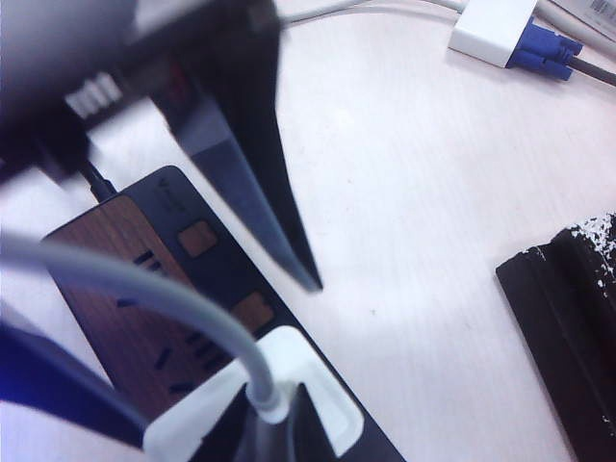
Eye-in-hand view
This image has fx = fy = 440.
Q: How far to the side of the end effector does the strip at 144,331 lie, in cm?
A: I need to move sideways to line up with the strip at 144,331, and the move is 5.6 centimetres to the left.
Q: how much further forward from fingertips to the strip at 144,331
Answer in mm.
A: For the fingertips to be even with the strip at 144,331, the arm must advance 59 millimetres.
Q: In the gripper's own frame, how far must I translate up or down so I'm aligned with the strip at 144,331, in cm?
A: The gripper's vertical error to the strip at 144,331, expressed in its own frame, is 3.9 centimetres down.
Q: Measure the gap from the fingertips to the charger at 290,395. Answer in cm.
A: The gap between the jaw tips and the charger at 290,395 is about 0.4 centimetres.
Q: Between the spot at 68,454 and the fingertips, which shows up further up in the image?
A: In the image, the fingertips appear further up.
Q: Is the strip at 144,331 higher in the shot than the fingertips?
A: Yes.
